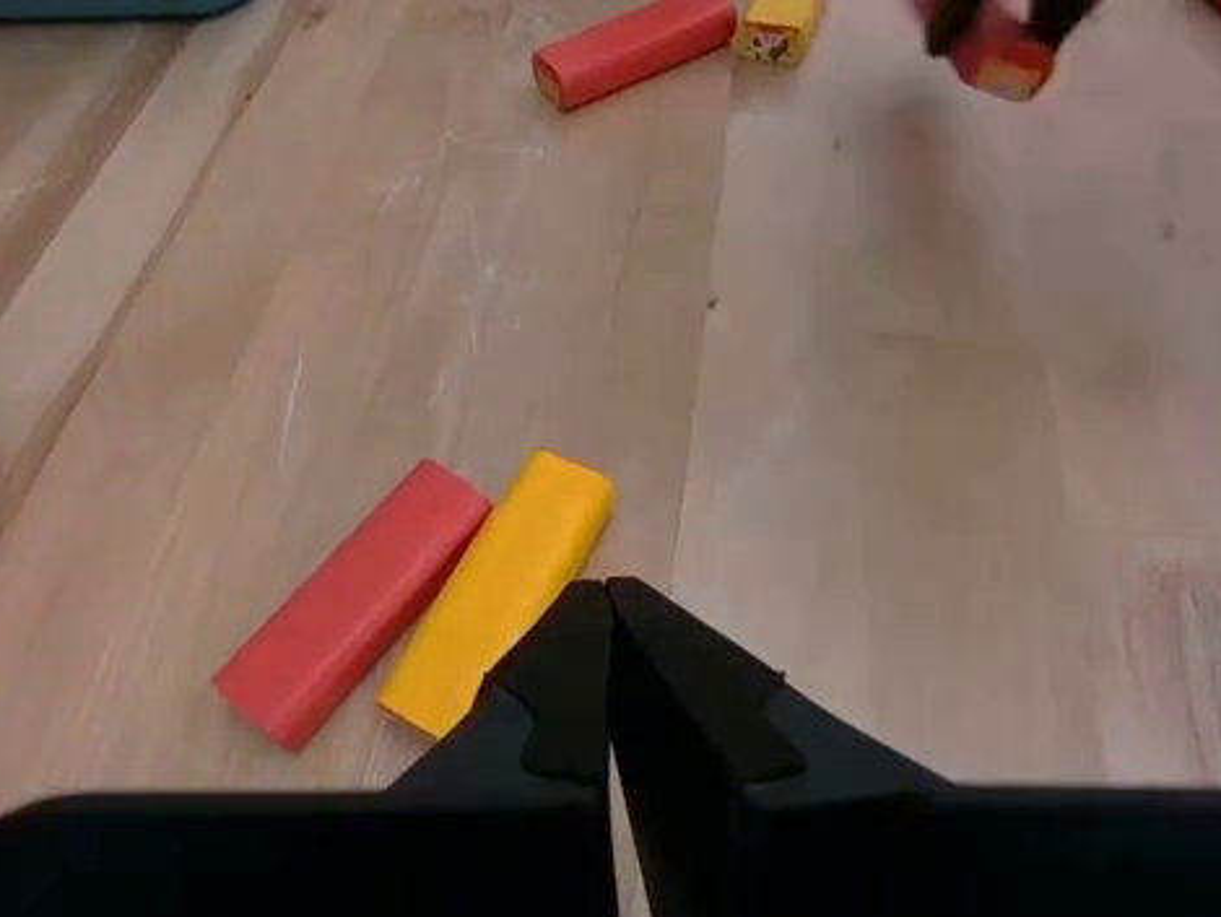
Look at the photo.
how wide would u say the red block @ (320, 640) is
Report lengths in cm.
2.5cm
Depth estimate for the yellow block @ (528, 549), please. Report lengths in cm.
20.0cm
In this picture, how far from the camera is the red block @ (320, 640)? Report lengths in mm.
195mm
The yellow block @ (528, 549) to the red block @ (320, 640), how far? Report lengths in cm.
5.3cm
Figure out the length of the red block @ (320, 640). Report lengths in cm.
7.5cm
